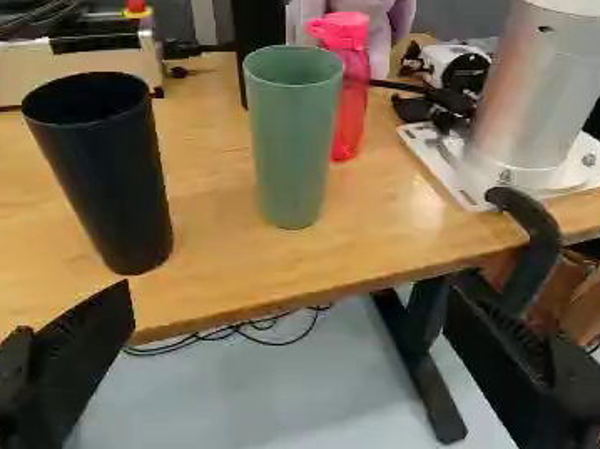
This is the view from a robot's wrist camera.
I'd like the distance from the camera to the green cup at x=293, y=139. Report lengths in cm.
That's 34.1 centimetres.
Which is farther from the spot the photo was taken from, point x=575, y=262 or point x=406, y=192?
Point x=575, y=262 is deeper.
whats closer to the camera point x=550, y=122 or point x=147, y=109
Point x=147, y=109 sits closer.
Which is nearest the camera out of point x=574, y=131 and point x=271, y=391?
Point x=574, y=131 is closer.
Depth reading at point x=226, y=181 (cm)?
The camera is 48.4 centimetres from point x=226, y=181.
